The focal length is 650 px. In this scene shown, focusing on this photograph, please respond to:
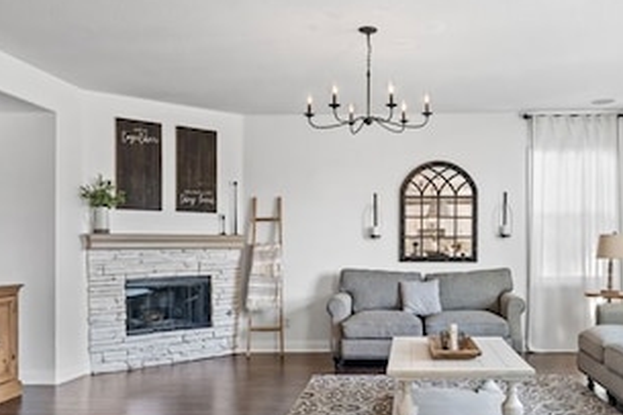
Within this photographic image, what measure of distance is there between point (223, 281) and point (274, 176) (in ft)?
4.22

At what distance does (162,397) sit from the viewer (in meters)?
5.13

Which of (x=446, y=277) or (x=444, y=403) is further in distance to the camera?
(x=446, y=277)

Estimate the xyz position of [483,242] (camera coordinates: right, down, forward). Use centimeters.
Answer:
(192, 39, 704)

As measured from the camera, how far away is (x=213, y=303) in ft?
23.2

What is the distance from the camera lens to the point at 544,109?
22.4 ft

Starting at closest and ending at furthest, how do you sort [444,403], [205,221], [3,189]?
[444,403], [3,189], [205,221]

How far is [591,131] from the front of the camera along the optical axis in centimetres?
689

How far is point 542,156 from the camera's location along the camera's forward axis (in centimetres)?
694

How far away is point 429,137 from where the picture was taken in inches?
284

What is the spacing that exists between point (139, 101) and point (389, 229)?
2.87m

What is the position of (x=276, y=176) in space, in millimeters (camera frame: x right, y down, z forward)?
(-354, -326, 7443)

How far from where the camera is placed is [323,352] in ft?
23.2

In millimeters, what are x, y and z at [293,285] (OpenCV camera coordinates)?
(-180, 879, 7303)

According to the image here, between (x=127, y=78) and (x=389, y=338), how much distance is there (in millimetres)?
3286

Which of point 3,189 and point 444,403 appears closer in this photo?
point 444,403

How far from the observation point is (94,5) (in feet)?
13.8

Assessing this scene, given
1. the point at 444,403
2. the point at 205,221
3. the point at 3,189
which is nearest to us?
the point at 444,403

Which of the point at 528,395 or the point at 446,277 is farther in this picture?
the point at 446,277

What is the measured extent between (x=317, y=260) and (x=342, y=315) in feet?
3.55

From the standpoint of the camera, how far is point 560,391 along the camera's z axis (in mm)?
4793

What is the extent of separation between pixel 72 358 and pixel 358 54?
3.68 m

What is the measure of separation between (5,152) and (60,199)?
1.98 feet
